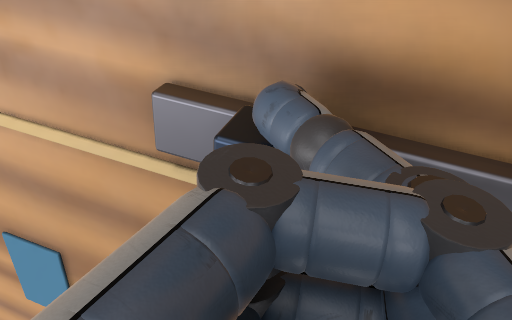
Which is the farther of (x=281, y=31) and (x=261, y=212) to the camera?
(x=281, y=31)

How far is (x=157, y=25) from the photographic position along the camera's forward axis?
0.16m

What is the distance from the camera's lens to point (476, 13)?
4.78 inches

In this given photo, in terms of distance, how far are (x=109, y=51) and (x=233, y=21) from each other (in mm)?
60

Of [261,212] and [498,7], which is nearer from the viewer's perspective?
[261,212]

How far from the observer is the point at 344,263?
0.214 ft

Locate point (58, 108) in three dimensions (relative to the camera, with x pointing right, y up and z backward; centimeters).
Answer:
(-9.6, 2.5, -20.5)

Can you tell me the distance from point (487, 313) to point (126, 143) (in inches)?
6.88

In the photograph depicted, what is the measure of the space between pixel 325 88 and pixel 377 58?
0.02 metres

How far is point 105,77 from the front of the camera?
0.18 metres

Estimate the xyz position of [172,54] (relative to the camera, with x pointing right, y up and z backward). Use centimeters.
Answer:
(-3.3, 4.1, -16.6)

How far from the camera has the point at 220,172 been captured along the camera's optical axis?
0.07 m

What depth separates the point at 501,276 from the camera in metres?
0.06

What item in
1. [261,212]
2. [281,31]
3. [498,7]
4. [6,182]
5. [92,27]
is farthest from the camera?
[6,182]

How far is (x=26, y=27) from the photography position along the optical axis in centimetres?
18.6

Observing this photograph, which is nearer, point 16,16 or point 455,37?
point 455,37

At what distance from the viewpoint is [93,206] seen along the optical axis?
0.24 m

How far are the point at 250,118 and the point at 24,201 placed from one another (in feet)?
0.61

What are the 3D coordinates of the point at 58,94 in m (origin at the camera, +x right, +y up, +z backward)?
(-0.093, 0.031, -0.200)

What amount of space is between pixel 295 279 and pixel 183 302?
0.04 m

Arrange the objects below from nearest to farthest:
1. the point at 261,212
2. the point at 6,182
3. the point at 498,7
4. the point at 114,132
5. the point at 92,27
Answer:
the point at 261,212 → the point at 498,7 → the point at 92,27 → the point at 114,132 → the point at 6,182

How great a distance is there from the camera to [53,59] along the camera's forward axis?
190mm

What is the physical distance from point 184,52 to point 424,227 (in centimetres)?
12.4
